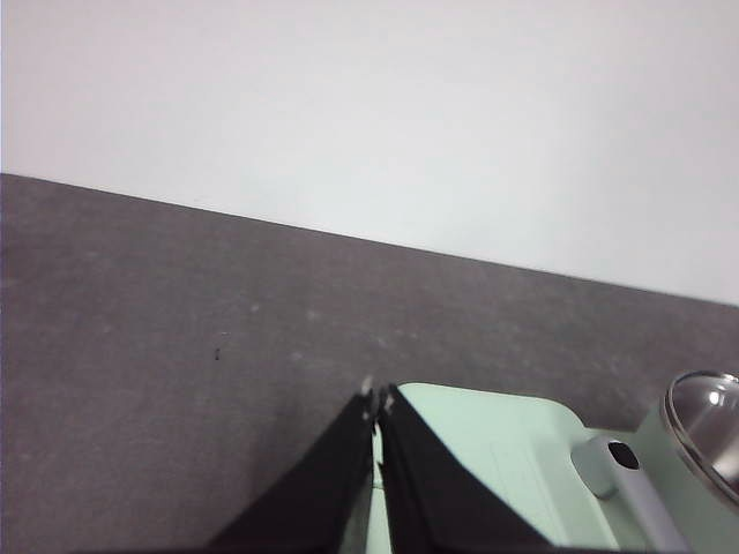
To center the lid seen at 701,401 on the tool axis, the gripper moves 258 millimeters to the right and 170 millimeters down.
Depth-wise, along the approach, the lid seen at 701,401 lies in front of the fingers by 256 millimeters.
